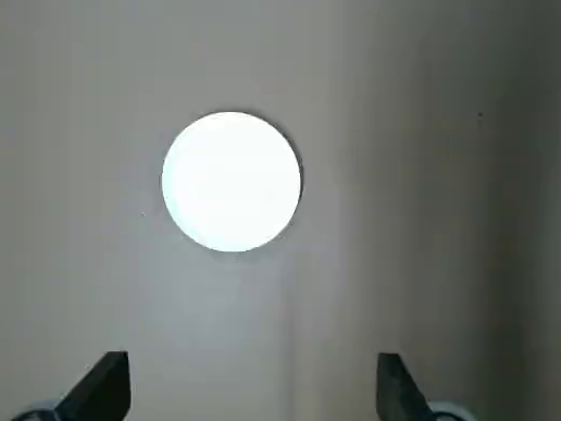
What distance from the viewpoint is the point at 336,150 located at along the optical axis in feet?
1.869

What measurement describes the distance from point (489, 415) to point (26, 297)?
70.3 centimetres

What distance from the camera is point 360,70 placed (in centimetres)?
55.6

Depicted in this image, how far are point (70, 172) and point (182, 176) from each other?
0.163 m

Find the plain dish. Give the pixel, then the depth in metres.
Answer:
[232, 180], 0.576 metres

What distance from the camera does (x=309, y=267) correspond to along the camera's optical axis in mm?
591

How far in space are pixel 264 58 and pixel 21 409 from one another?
25.22 inches

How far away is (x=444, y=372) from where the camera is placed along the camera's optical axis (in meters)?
0.601

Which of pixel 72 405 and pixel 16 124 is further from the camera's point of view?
pixel 16 124

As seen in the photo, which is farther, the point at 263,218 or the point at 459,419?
the point at 263,218

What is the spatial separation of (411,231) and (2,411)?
67.7 cm

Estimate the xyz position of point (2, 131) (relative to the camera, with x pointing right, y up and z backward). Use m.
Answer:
(-0.388, 0.111, -0.585)

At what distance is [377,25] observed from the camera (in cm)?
54.8

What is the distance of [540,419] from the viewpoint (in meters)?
0.603

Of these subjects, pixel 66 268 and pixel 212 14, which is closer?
pixel 212 14

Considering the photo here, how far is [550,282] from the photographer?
1.899 feet

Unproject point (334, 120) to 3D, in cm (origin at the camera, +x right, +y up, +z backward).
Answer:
(7.1, 12.0, -56.5)

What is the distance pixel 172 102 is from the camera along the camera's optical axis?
0.571 m
